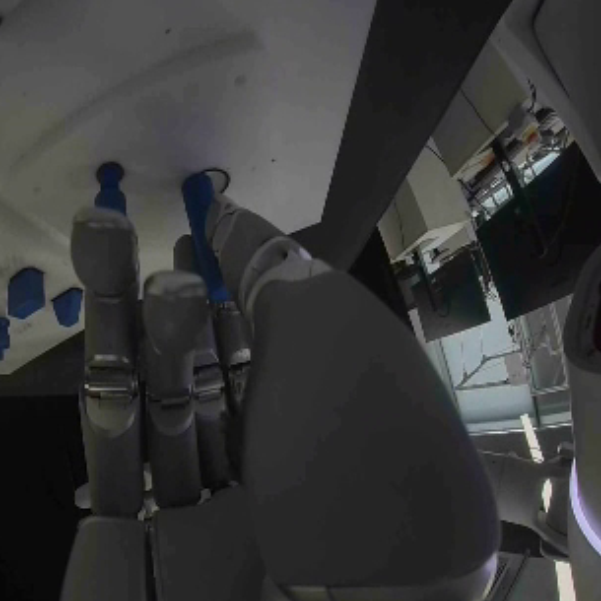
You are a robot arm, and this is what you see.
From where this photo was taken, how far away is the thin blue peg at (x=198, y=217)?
0.122m
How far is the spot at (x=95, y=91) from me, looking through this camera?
0.065m
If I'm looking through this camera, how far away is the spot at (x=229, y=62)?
0.083m
